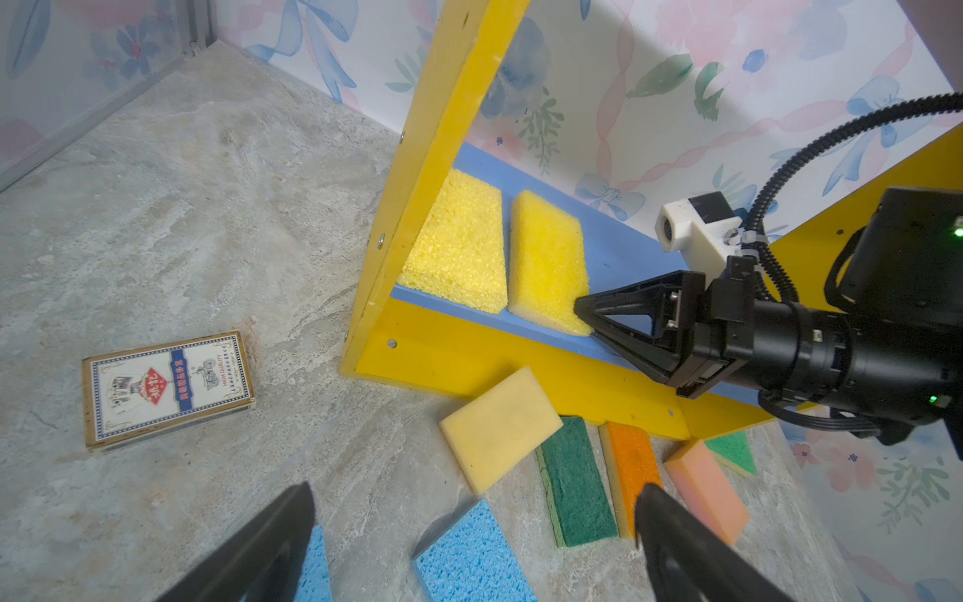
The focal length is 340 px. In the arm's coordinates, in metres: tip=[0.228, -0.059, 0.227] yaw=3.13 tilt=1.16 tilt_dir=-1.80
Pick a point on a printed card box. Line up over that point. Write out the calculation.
Printed card box: pixel (167, 388)
Spot straight below the gripper: (334, 553)
Error right in the image ≈ -0.137 m
Error up in the image ≈ 0.086 m
Image right, in the arm's axes = (cos(yaw), sin(yaw)) = (cos(3.13), sin(3.13)) = (-1.000, 0.012)
Image up, in the arm's axes = (-sin(yaw), cos(yaw)) = (-0.012, -1.000)
Move = error right · image right + error up · image up = -0.137 · (-1.000, 0.012) + 0.086 · (-0.012, -1.000) = (0.136, -0.088) m
Goal = tip + move = (0.228, -0.059) + (0.136, -0.088) = (0.364, -0.147) m
Distance to move = √(0.136² + (-0.088)²) = 0.162 m
Already lined up (within 0.02 m)? 0.162 ≥ 0.02, so no
